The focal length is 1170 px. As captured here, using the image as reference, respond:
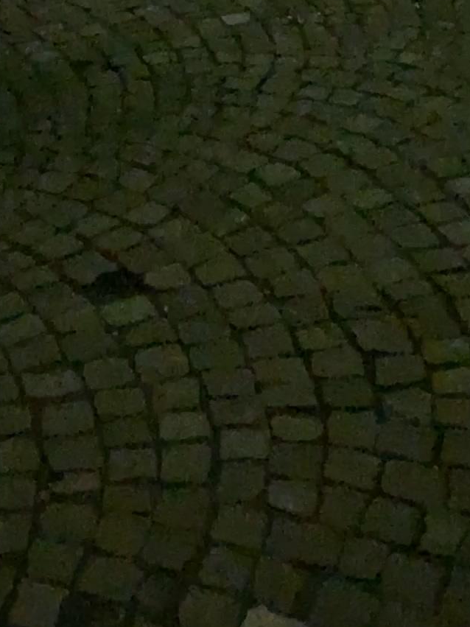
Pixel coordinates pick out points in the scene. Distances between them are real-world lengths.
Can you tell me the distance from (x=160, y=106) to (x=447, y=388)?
4.53ft

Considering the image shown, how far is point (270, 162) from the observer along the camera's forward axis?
2.88 metres

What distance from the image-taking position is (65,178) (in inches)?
113

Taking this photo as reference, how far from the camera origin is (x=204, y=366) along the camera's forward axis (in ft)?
7.31

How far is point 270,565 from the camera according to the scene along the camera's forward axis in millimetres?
1829

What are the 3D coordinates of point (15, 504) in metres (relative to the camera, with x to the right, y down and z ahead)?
(-0.36, 0.31, 1.94)

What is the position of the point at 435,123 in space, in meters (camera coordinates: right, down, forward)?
(0.52, -0.49, 3.03)

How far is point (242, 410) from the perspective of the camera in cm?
212

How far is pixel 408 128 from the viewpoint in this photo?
9.88 ft

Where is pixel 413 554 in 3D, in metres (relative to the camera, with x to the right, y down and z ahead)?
(0.27, 0.36, 1.84)

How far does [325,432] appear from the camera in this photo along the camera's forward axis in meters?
2.06

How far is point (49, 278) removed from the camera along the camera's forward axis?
2.50 meters

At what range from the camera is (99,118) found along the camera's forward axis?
10.3ft
